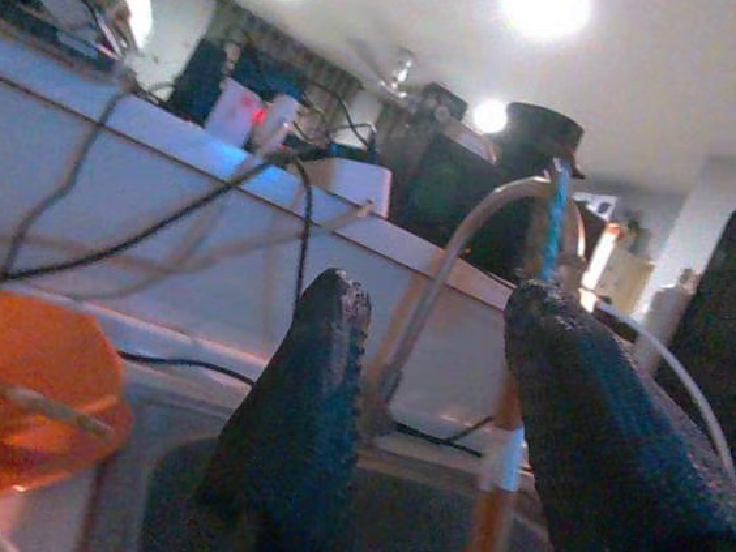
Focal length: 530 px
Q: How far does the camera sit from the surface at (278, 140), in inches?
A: It's 20.6 inches away.
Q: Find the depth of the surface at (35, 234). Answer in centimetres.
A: Depth: 46.1 centimetres.
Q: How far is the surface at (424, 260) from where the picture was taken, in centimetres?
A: I'd estimate 57.6 centimetres.
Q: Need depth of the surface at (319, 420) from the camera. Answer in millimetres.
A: 66 millimetres, roughly.
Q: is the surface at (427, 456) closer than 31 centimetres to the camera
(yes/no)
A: no
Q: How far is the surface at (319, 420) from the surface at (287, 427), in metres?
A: Estimated: 0.004 metres.
